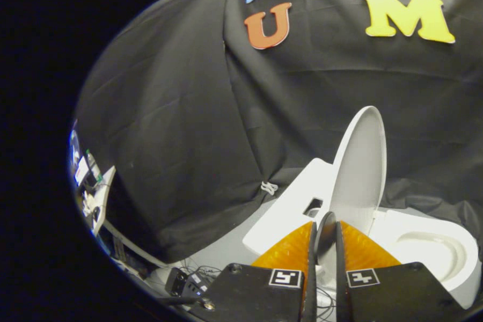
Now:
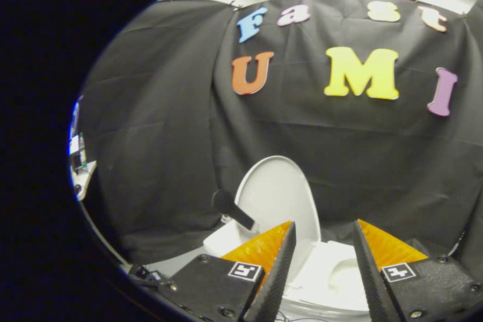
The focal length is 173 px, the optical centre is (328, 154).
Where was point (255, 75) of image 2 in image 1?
[275, 27]
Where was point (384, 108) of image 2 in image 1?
[439, 52]
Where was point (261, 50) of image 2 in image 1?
[275, 4]
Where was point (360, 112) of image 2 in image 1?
[412, 55]
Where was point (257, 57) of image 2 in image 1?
[272, 10]
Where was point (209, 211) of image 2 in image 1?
[246, 181]
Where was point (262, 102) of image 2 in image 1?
[289, 52]
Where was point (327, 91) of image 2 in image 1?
[369, 32]
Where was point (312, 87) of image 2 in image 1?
[349, 30]
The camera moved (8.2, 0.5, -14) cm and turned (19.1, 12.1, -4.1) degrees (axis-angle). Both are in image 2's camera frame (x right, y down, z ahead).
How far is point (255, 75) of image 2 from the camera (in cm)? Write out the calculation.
Match in image 1: (275, 27)
Lens distortion: too large to triangulate
Depth ~ 101.0 cm
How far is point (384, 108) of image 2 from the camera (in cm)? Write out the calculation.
Match in image 1: (439, 52)
Lens distortion: too large to triangulate
Depth ~ 87.0 cm
